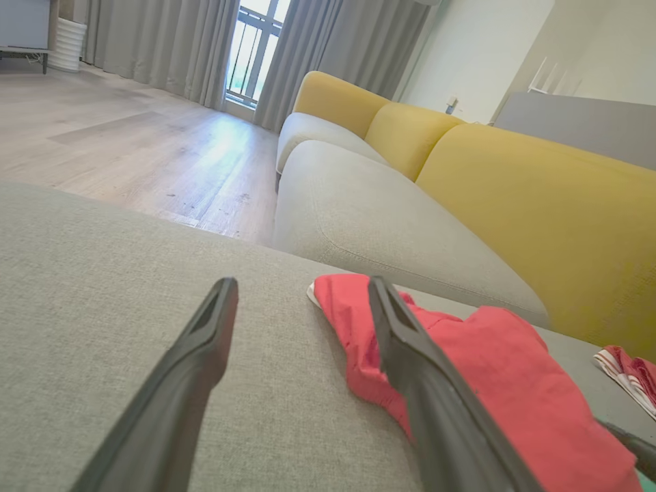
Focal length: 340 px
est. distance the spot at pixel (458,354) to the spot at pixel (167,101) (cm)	320.8
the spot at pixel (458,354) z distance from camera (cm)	21.4
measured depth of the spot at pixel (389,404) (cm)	21.8
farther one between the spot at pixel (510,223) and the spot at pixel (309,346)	spot at pixel (510,223)
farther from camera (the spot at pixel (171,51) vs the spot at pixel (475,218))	spot at pixel (171,51)
